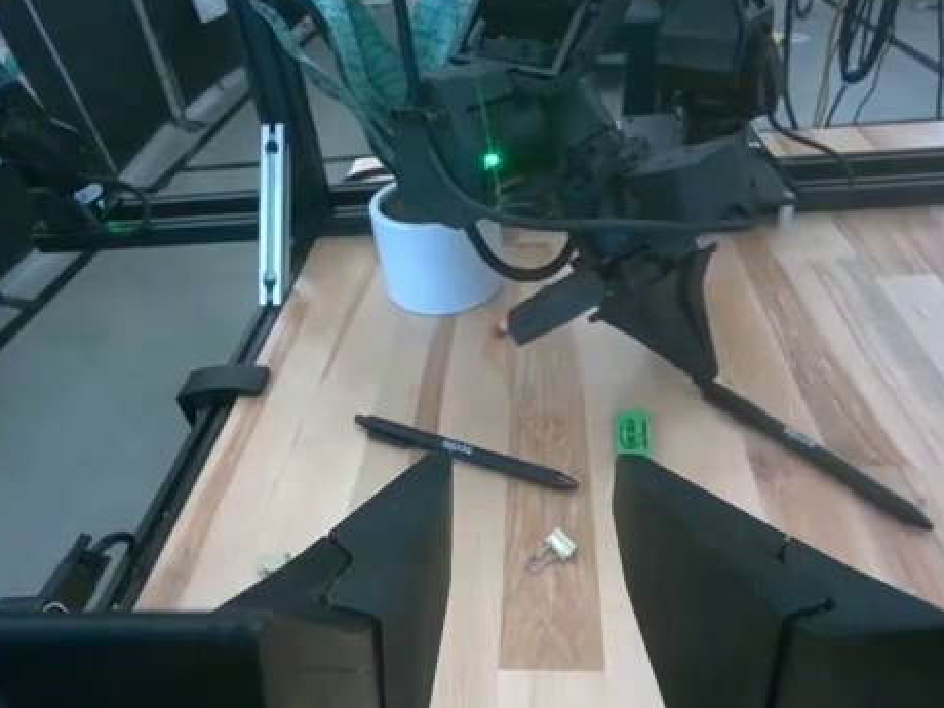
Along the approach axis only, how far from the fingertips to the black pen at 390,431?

26.8 cm

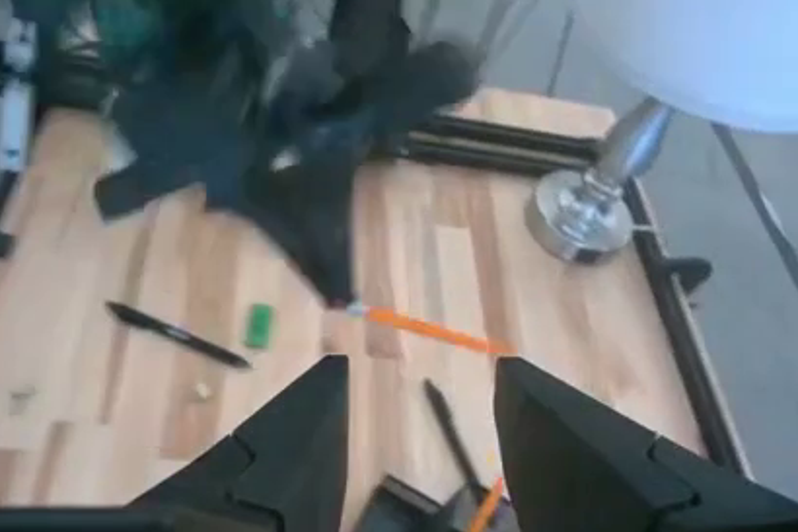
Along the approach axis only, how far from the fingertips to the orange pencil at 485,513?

27.6 cm

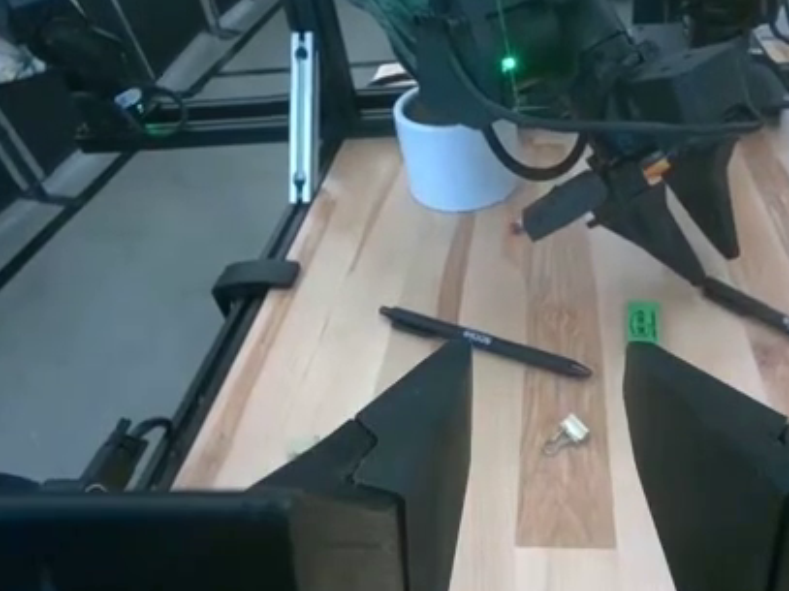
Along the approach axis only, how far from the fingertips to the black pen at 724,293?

27.2 cm

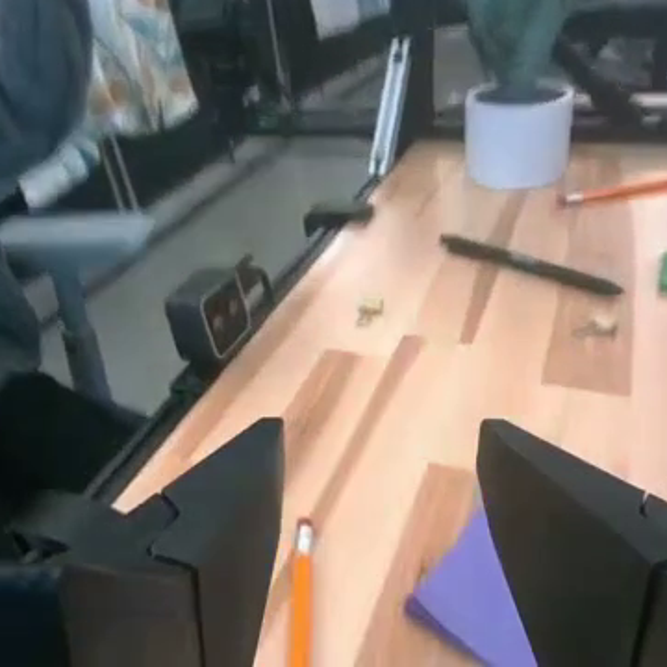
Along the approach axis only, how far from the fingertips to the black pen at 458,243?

36.7 cm

